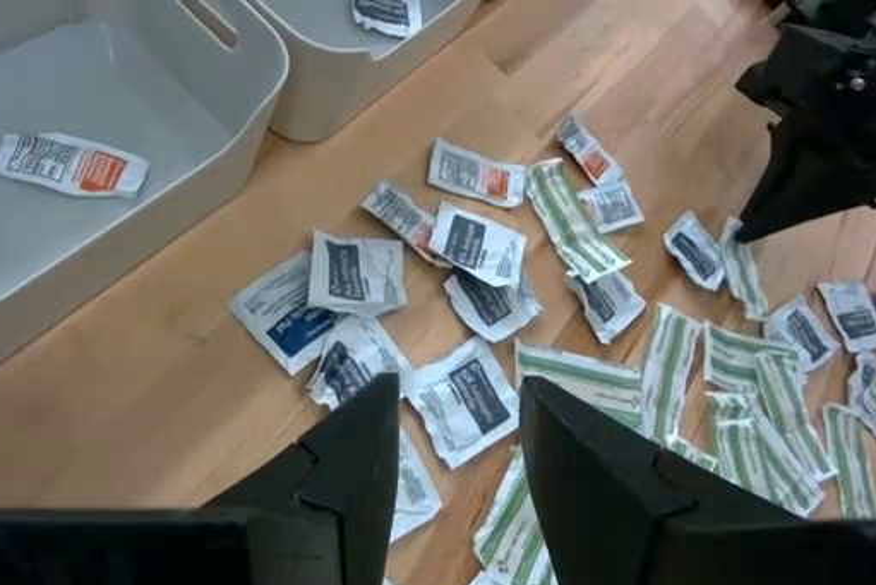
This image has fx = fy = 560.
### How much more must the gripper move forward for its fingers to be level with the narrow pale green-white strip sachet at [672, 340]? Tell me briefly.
The narrow pale green-white strip sachet at [672, 340]: 9.1 inches.

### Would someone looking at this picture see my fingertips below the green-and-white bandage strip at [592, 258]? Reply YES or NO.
YES.

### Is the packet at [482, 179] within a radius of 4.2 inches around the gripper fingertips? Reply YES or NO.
NO

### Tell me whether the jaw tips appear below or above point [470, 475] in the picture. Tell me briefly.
In the picture, the jaw tips are above point [470, 475].

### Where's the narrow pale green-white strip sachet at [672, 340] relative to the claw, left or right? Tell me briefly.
My answer: right.

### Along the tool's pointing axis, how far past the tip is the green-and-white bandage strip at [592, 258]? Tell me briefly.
Close to 9.4 inches.

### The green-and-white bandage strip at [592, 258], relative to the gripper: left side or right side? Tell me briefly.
Right, that's it.

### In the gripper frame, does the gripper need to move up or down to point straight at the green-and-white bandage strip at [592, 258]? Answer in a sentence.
In the gripper's frame, pointing straight at the green-and-white bandage strip at [592, 258] requires the gripper to move down.

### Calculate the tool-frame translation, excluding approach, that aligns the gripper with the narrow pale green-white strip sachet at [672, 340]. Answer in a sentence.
The in-plane displacement from the gripper axis to the narrow pale green-white strip sachet at [672, 340] amounts to 6.0 inches to the right and 3.2 inches down.

